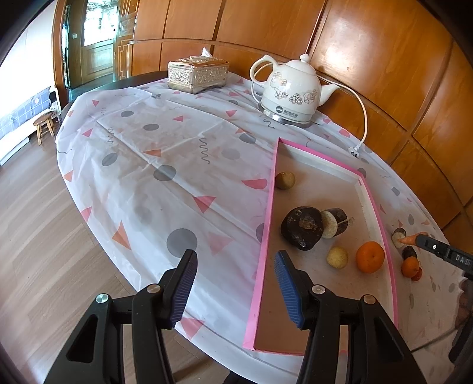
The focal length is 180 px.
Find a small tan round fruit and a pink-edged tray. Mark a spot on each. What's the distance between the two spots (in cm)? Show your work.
Small tan round fruit: pixel (284, 180), depth ≈ 23.2 cm
Pink-edged tray: pixel (325, 183), depth ≈ 28.3 cm
Difference in the image plane ≈ 9.0 cm
Depth difference = 28.3 − 23.2 = 5.1 cm
Total distance = √(difference in the image plane² + depth difference²) = √(9.0² + 5.1²) = 10.3 cm
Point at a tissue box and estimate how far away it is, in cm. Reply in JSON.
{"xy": [194, 73], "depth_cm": 38.9}
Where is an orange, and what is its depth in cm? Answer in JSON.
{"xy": [370, 255], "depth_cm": 16.9}
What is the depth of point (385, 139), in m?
0.381
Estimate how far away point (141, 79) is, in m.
0.493
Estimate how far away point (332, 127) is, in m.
0.449
